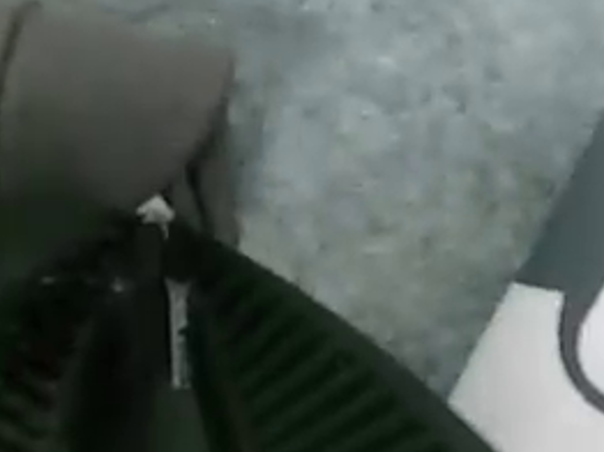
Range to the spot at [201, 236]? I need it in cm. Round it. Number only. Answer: 12
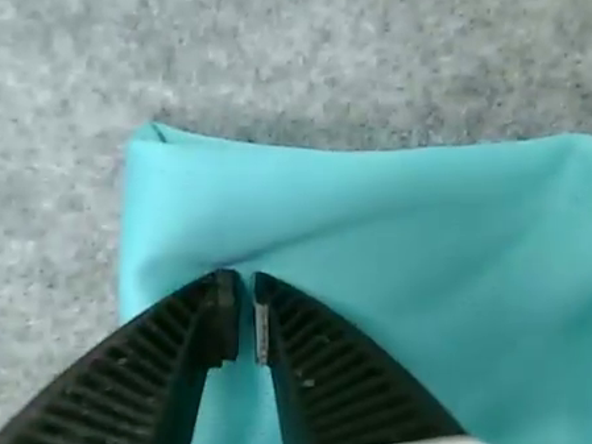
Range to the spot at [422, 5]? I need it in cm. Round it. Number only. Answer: 11
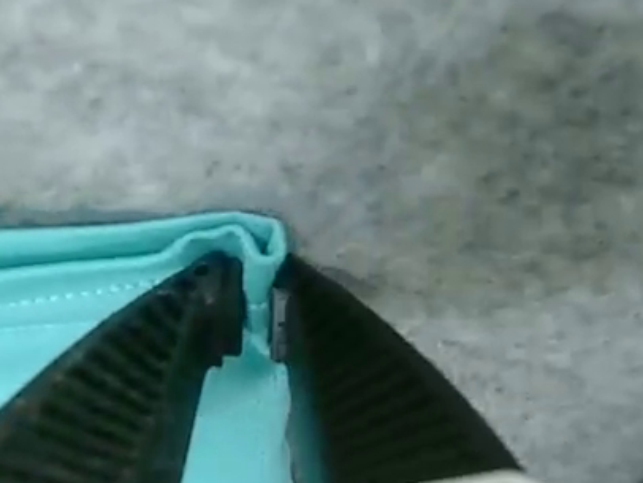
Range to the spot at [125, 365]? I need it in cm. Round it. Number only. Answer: 10
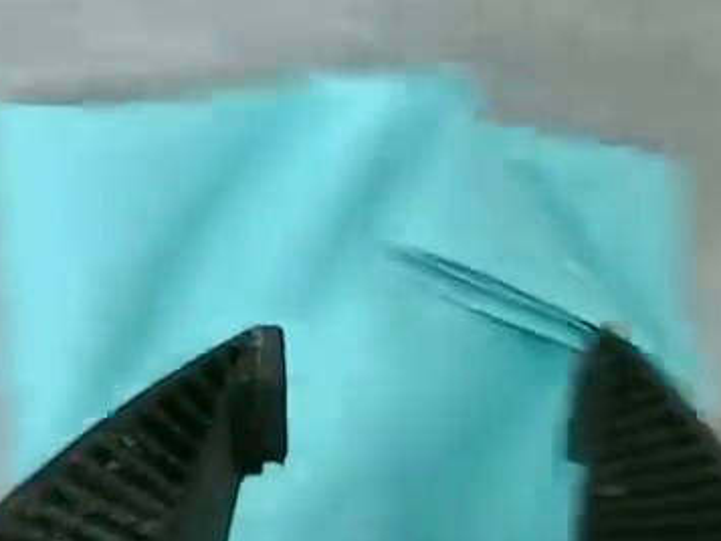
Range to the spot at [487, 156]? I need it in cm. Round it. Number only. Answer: 23
